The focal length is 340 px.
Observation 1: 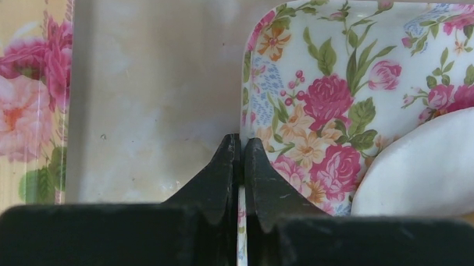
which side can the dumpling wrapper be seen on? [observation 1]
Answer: right
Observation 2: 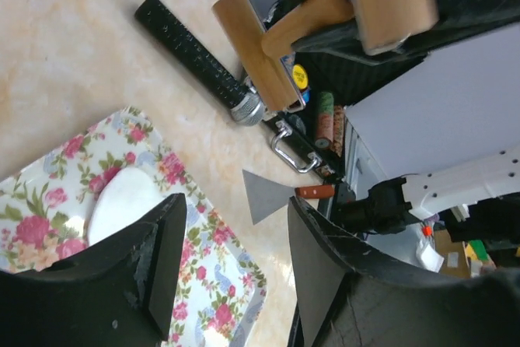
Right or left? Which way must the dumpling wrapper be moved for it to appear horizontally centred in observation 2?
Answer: right
